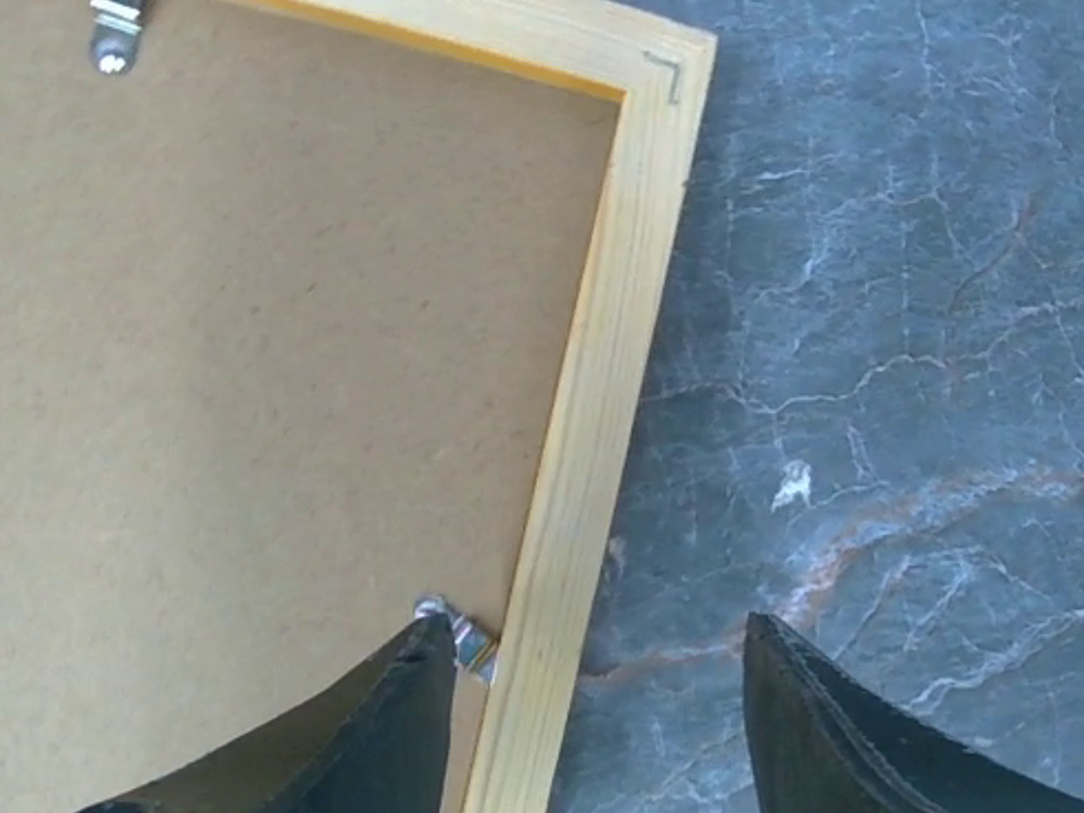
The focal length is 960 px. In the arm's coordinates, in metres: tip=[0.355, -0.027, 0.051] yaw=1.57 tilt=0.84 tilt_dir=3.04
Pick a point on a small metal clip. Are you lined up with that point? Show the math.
Small metal clip: at (111, 40)
Going straight down, the gripper lands at: (577, 604)
Gap right in the image ~ -0.082 m
Gap up in the image ~ 0.101 m
Image right, in the arm's axes = (cos(yaw), sin(yaw)) = (cos(1.57), sin(1.57)) = (0.001, 1.000)
Image up, in the arm's axes = (-sin(yaw), cos(yaw)) = (-1.000, 0.001)
Move = gap right * image right + gap up * image up = -0.082 * (0.001, 1.000) + 0.101 * (-1.000, 0.001) = (-0.101, -0.082) m
Target = tip + move = (0.355, -0.027) + (-0.101, -0.082) = (0.254, -0.109) m
Length of the move = sqrt((-0.101)**2 + (-0.082)**2) = 0.130 m
Lined up (within 0.02 m)? 0.130 >= 0.02, so no
